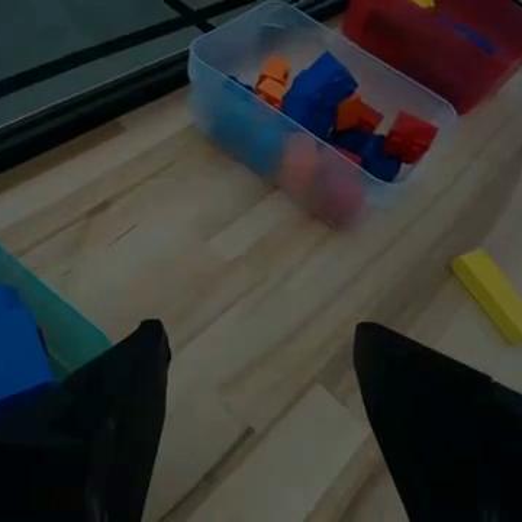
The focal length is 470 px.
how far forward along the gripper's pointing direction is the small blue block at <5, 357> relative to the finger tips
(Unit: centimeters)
7.5

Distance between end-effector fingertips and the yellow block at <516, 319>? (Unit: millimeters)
297

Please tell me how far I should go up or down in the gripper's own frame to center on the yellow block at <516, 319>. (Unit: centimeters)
9.4 down

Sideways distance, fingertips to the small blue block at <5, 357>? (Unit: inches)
4.1 to the left

